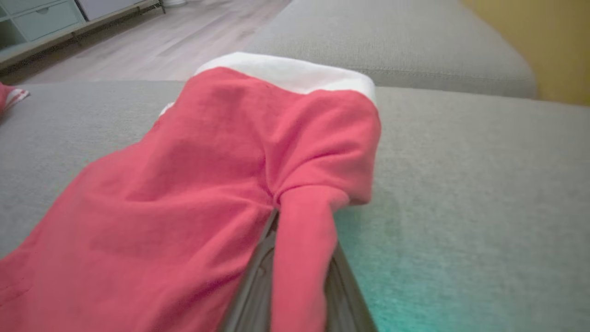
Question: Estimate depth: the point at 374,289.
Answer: 0.10 m

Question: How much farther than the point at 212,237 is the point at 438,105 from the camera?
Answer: 0.12 m

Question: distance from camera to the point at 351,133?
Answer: 0.09 m

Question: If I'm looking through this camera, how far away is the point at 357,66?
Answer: 0.38 m

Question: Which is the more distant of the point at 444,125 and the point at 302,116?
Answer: The point at 444,125

